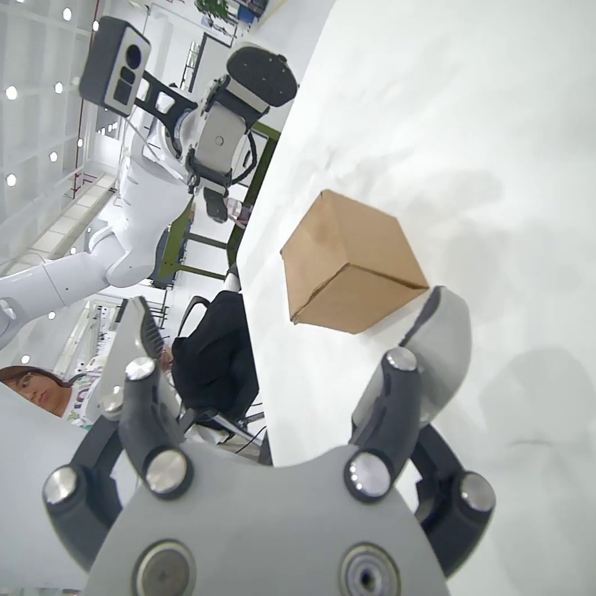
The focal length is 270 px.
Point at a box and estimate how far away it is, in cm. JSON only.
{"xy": [351, 266], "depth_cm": 17.8}
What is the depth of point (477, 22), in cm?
19.9
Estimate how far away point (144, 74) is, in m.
0.248
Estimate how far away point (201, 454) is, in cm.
6.1
